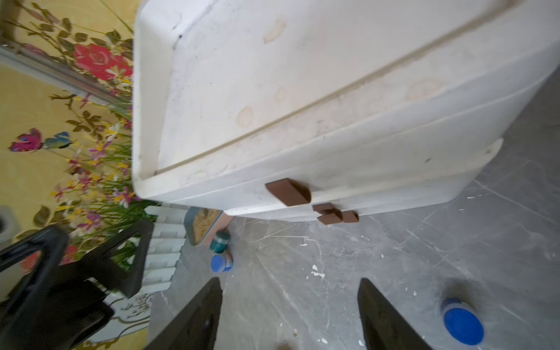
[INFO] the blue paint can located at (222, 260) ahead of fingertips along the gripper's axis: 0.22 meters
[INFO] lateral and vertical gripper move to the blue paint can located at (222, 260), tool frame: left: 0.13 meters / down: 0.24 meters
